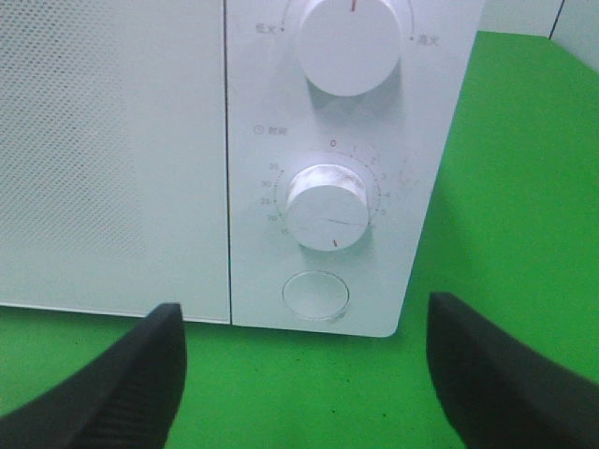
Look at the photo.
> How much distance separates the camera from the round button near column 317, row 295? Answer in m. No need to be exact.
0.25
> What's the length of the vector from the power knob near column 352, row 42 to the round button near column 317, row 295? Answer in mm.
135
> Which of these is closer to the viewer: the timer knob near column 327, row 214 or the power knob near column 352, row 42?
power knob
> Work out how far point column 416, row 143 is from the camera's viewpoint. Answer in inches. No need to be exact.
8
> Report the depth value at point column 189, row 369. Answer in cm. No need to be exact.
26
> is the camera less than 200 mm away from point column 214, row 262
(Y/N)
N
